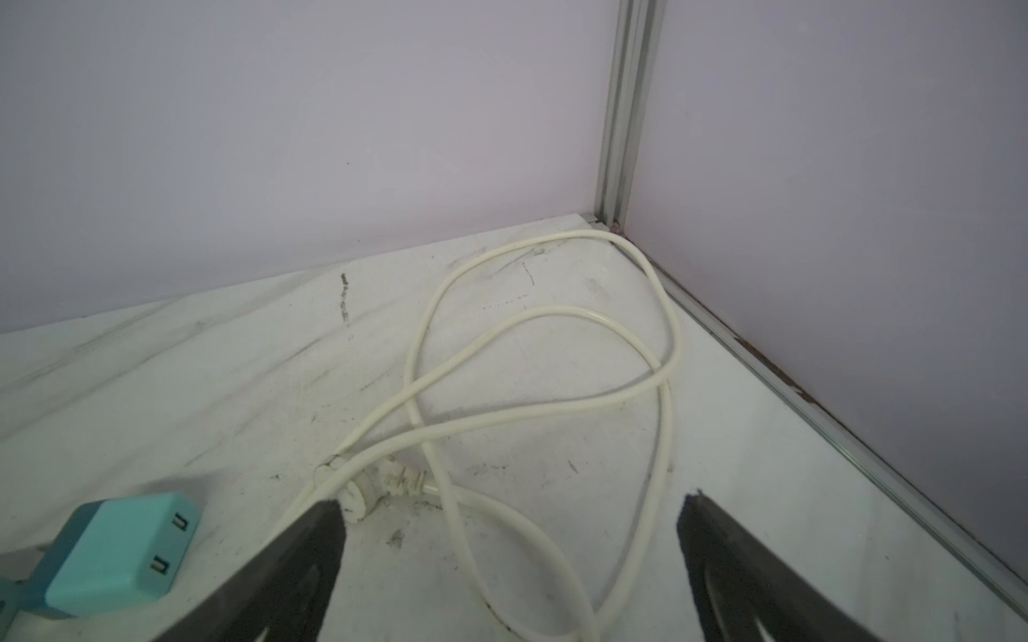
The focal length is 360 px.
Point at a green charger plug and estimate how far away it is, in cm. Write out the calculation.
Position in the image: (108, 565)
Edges: (98, 501), (117, 608)
Apparent size = sqrt((117 - 98)^2 + (608 - 501)^2) = 109 px
Physical size: about 4.9 cm
Depth = focal length * physical size / apparent size = 360 * 4.9 / 109 = 16.2 cm
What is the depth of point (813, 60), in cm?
25.3
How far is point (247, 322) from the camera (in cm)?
31.3
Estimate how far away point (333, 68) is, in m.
0.314
